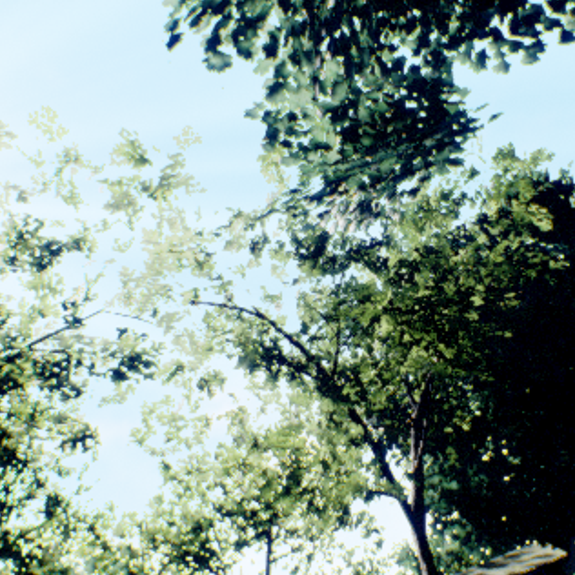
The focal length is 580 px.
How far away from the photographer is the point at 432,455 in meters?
39.7

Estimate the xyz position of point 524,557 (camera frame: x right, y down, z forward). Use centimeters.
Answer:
(1929, 2183, 4395)

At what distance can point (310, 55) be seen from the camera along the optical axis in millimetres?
5950

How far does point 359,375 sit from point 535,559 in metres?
27.9

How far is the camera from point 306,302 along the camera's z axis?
22.2 metres

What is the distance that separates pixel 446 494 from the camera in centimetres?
3527

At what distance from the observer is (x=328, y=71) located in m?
7.26

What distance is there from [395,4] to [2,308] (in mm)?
14979

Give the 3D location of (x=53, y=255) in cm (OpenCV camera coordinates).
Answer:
(-608, -82, 1691)

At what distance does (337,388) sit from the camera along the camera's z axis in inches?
843

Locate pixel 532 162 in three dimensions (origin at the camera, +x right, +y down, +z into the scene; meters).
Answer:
(10.67, -5.36, 23.89)

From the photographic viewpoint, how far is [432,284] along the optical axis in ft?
80.6

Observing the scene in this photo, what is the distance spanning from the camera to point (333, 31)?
6241 mm

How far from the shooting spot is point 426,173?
12.4 metres

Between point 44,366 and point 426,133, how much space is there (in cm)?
1220

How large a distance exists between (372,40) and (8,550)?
19784mm

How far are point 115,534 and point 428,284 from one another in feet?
138
